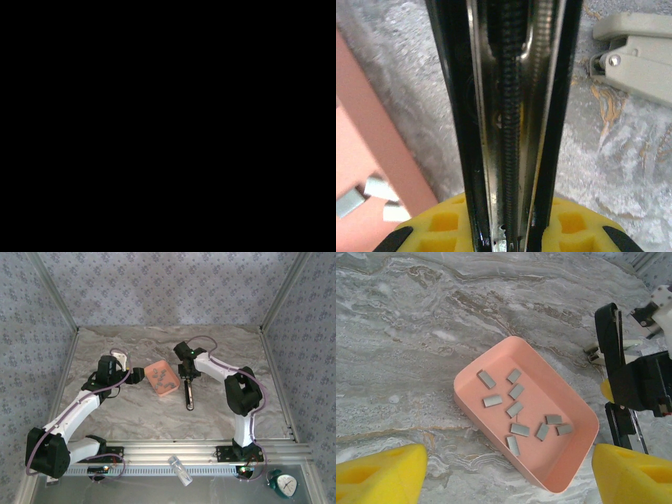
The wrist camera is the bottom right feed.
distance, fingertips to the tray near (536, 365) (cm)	22.6
